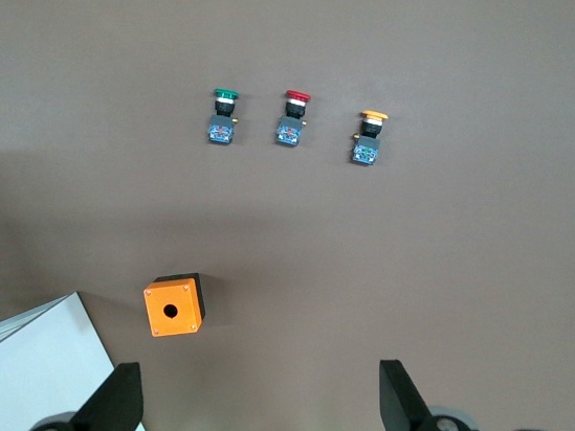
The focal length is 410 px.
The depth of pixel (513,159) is 63.9 centimeters.
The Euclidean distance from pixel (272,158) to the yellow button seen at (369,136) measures 15.3 centimeters.
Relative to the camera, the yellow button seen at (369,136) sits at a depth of 62.2 centimeters.
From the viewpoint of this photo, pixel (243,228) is 66.3 centimeters away.
